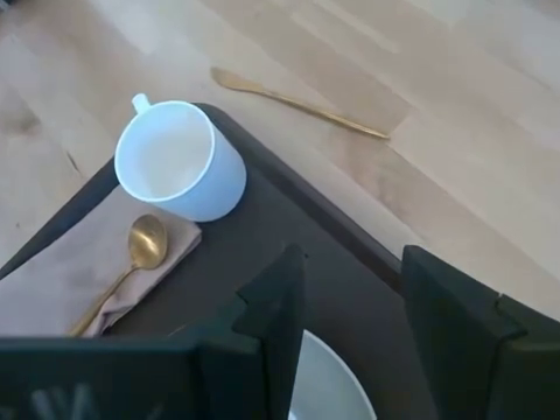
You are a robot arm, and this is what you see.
Estimate the camera's range to the gold spoon seen at 145,246. (Unit: inches) Tell me briefly.
Answer:
Looks like 14.6 inches.
Which one is less deep in the scene, the spot at pixel 308,93 or the spot at pixel 317,268? Answer in a sentence.
Answer:
The spot at pixel 317,268 is in front.
Order the spot at pixel 15,263 and the spot at pixel 396,127 by distance to the camera: which is closest? Answer in a sentence.
Answer:
It's the spot at pixel 396,127.
Is the spot at pixel 544,176 at a shallower depth than the spot at pixel 70,305?
Answer:
Yes.
the knife seen at 300,106 or the spot at pixel 62,145 nearer to camera
Answer in a sentence.
Answer:
The knife seen at 300,106 is nearer.
